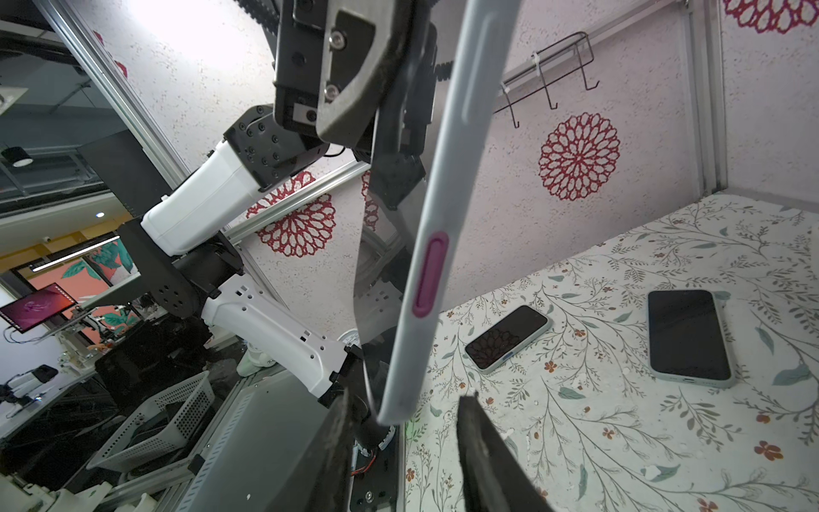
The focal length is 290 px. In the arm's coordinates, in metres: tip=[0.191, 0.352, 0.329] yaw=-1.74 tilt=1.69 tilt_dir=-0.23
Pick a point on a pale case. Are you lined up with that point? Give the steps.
Pale case: at (442, 186)
Spot straight below the gripper: (408, 413)
Offset right in the picture ≈ 0.038 m
Offset up in the picture ≈ -0.001 m
Picture right, in the arm's axes = (cos(yaw), sin(yaw)) = (cos(-1.74), sin(-1.74)) = (-0.168, -0.986)
Picture up, in the arm's axes = (-sin(yaw), cos(yaw)) = (0.986, -0.168)
Move = offset right × picture right + offset up × picture up = 0.038 × (-0.168, -0.986) + (-0.001) × (0.986, -0.168) = (-0.007, -0.037) m
Goal = tip + move = (0.191, 0.352) + (-0.007, -0.037) = (0.184, 0.315) m
Distance to move = √((-0.007)² + (-0.037)²) = 0.038 m
Lined up (within 0.02 m)? 0.038 ≥ 0.02, so no
